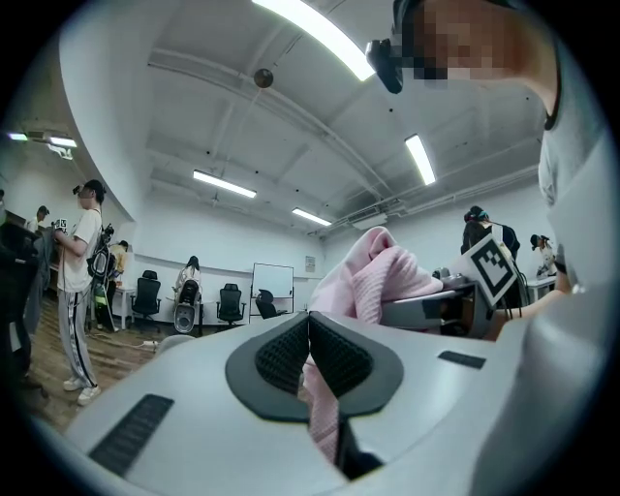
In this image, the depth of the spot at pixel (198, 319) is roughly 248.1 cm.
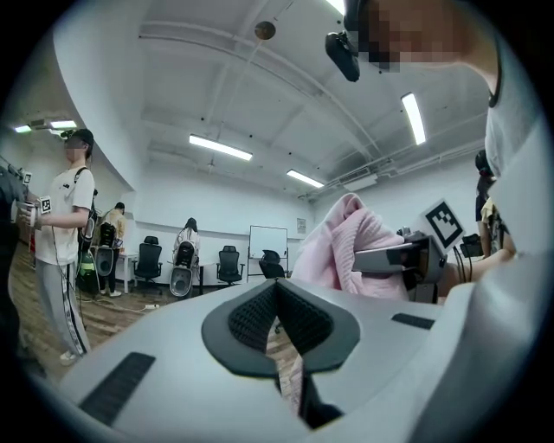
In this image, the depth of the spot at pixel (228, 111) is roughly 180.4 cm.
